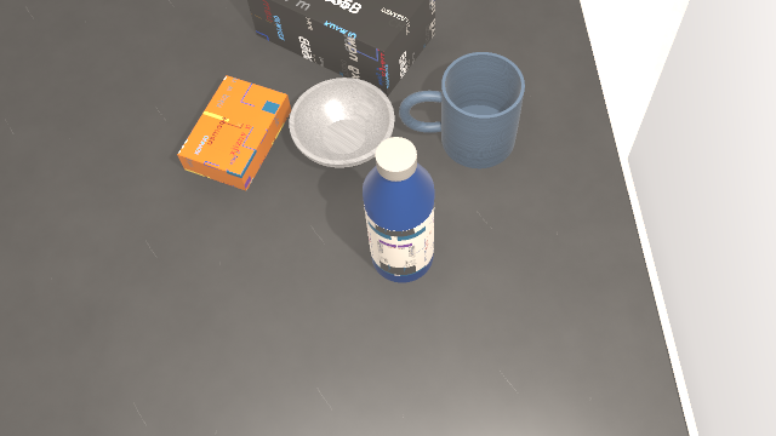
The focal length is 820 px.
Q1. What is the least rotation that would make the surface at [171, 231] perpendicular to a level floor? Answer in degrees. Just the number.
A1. 90

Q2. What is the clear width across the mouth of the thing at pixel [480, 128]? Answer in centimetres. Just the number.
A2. 6.7

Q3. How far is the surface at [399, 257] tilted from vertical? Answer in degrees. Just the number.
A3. 0

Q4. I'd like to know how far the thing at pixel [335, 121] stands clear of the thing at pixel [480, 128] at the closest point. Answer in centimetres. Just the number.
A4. 0.8

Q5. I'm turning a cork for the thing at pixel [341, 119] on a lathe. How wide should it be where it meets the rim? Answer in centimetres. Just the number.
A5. 9.1

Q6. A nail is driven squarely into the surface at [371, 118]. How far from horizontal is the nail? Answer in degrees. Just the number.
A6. 54

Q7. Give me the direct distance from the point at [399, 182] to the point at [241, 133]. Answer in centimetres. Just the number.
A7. 23.1

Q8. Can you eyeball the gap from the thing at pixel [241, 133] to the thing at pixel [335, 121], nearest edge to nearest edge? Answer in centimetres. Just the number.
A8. 1.3

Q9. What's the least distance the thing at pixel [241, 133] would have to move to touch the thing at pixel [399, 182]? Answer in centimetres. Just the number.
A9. 13.4

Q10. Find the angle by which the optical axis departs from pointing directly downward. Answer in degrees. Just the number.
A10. 29

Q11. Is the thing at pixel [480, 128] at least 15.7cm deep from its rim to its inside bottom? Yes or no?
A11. No.

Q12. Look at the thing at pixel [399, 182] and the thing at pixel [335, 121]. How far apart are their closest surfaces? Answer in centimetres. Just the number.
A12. 6.1

